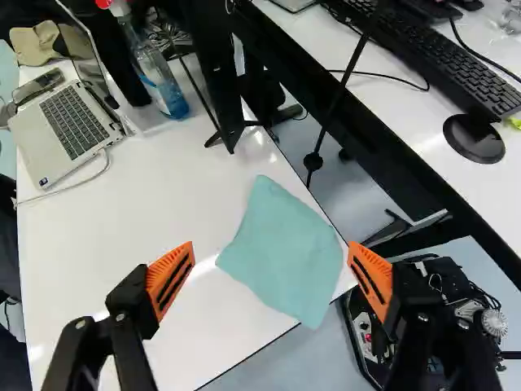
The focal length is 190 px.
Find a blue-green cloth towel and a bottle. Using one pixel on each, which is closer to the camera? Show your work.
Blue-green cloth towel: pixel (285, 252), depth ≈ 36.6 cm
Bottle: pixel (158, 79), depth ≈ 41.8 cm
Depths: 36.6 < 41.8
Closer to the camera: blue-green cloth towel
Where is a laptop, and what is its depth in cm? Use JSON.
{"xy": [63, 128], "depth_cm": 48.5}
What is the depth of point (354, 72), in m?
0.329
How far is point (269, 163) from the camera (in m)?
0.459
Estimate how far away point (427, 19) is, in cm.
37.0
